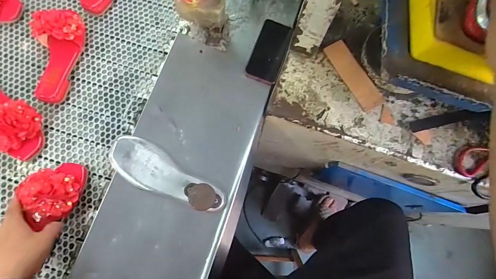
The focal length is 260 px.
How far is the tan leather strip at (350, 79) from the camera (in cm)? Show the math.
Edges: (332, 43), (376, 107)
Actual span ~ 18.3 cm
Span in the image = sqrt((376 - 332)**2 + (107 - 43)**2) = 78 px
Depth = focal length * actual span / span in the image = 260 * 18.3 / 78 = 61.0 cm
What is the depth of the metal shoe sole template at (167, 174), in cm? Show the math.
Edges: (115, 140), (219, 209)
Actual span ~ 24.0 cm
Span in the image = sqrt((219 - 115)**2 + (209 - 140)**2) = 125 px
Depth = focal length * actual span / span in the image = 260 * 24.0 / 125 = 49.9 cm
